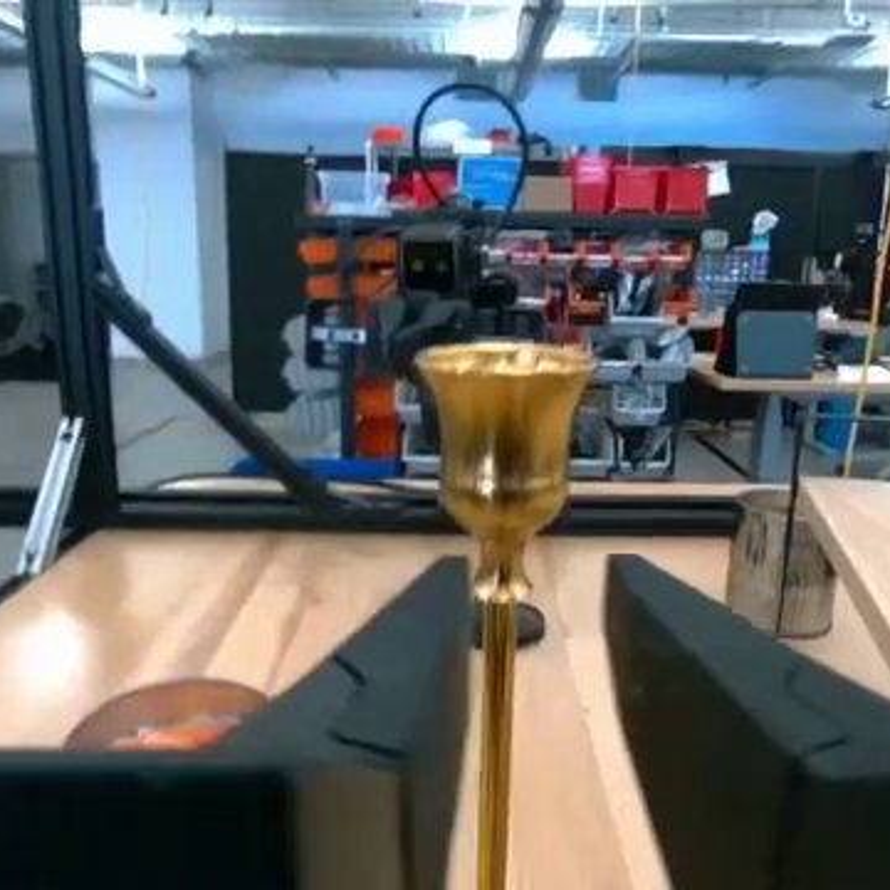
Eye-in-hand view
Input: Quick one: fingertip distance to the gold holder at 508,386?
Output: 2.9 centimeters
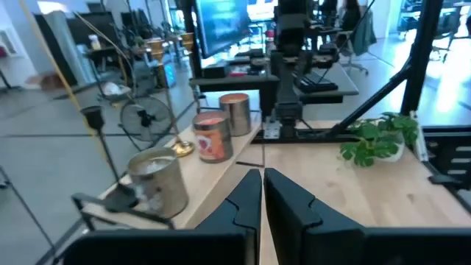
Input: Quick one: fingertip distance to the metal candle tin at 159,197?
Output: 28.0 centimeters
